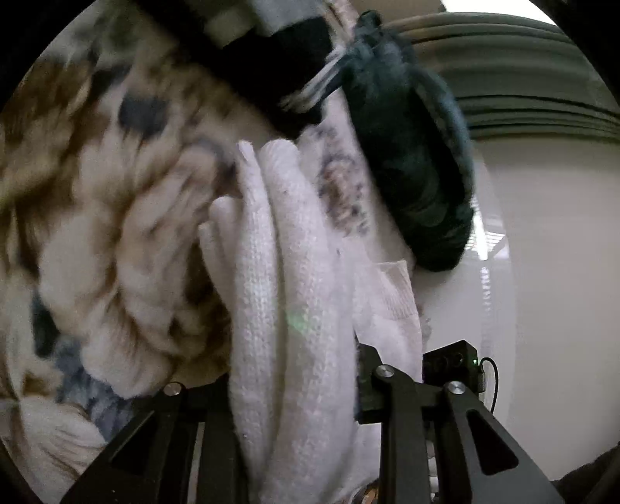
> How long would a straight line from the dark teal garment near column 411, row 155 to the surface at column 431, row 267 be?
0.596 meters
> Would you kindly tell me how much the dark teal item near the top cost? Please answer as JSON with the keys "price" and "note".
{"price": null, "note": "The price can't be told from the photo."}
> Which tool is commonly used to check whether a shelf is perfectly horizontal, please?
A spirit level
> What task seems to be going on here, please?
Picking up or handling laundry
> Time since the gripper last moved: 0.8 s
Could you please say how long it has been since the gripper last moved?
0.8 s
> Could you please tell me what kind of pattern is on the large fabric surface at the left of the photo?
Large floral pattern
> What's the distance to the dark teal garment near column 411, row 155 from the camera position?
0.466 meters
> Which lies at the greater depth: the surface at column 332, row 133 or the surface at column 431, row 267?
the surface at column 431, row 267
